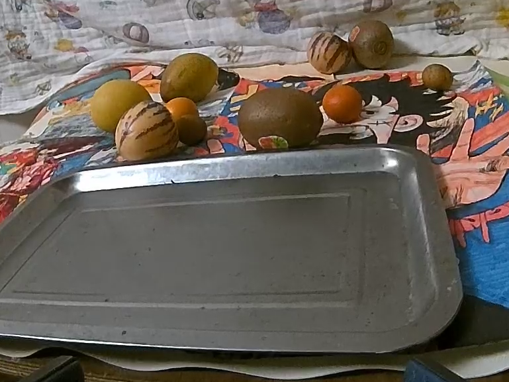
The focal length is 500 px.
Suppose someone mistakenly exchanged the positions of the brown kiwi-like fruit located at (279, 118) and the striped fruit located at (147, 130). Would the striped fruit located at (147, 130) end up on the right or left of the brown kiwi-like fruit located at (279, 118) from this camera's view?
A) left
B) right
B
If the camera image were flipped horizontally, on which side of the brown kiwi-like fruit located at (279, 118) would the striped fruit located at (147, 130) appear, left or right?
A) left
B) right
B
